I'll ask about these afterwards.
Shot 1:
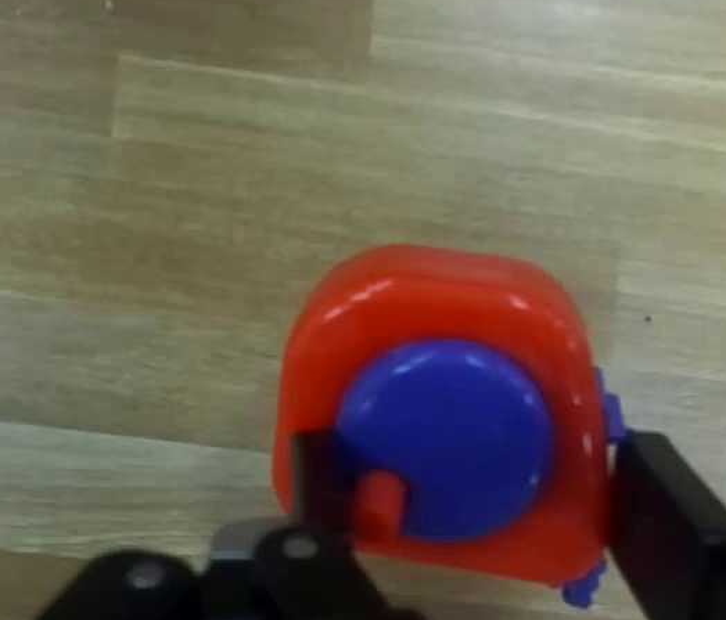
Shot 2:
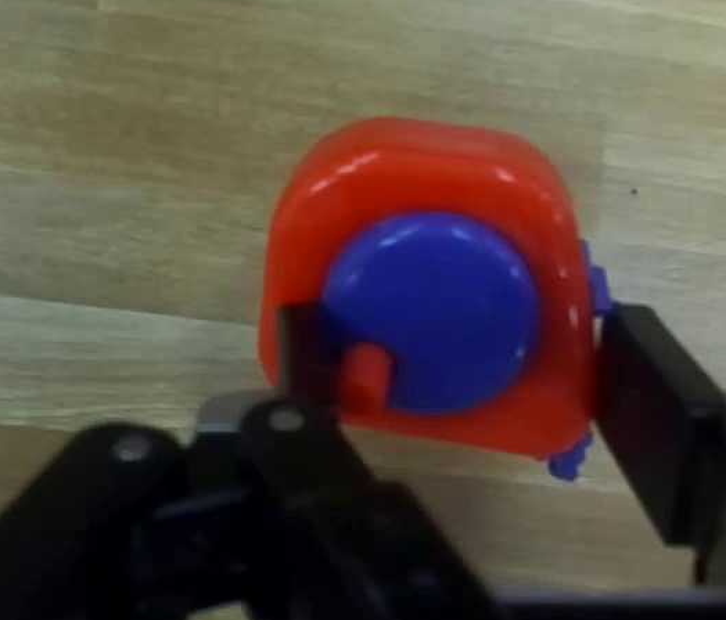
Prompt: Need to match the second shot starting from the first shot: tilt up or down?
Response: down

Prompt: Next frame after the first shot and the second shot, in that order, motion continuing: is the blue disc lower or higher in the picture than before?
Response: higher

